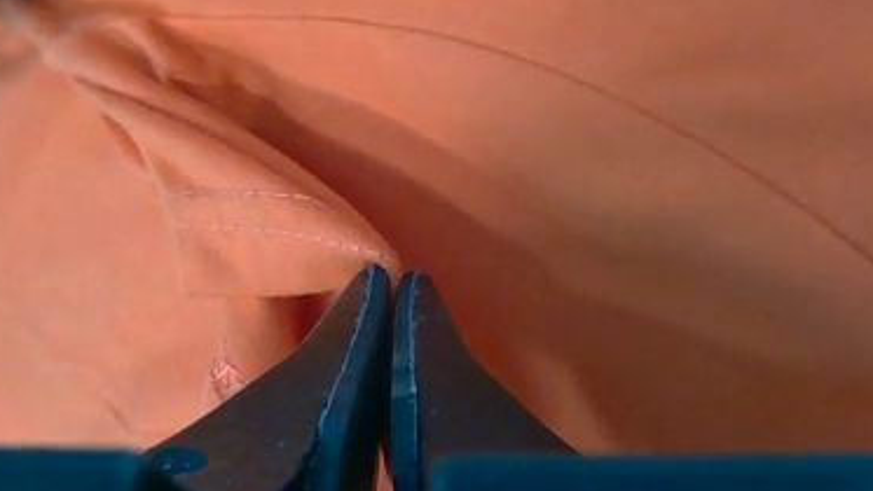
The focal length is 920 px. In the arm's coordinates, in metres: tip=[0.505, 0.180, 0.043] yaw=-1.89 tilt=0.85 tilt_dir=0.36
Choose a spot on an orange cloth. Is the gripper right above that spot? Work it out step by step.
Orange cloth: at (722, 17)
Going straight down, the gripper lands at: (395, 291)
Offset right in the picture: about 0.045 m
Offset up in the picture: about 0.045 m
Picture right, in the arm's axes = (cos(yaw), sin(yaw)) = (cos(-1.89), sin(-1.89)) = (-0.314, -0.949)
Picture up, in the arm's axes = (-sin(yaw), cos(yaw)) = (0.949, -0.314)
Move = offset right * picture right + offset up * picture up = 0.045 * (-0.314, -0.949) + 0.045 * (0.949, -0.314) = (0.029, -0.057) m
Target = tip + move = (0.505, 0.180) + (0.029, -0.057) = (0.534, 0.123) m
Length of the move = sqrt(0.029^2 + (-0.057)^2) = 0.064 m
Lined up (within 0.02 m)? 0.064 >= 0.02, so no
